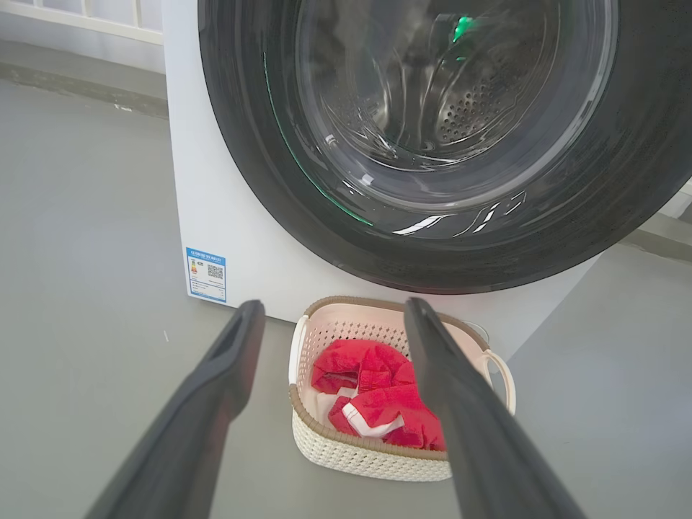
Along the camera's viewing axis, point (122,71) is 43 in out.
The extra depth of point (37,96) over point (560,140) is 26 in.
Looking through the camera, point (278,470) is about 18 in away.
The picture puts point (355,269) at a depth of 18 in.
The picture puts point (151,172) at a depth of 35 in.
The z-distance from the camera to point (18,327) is 20 in.
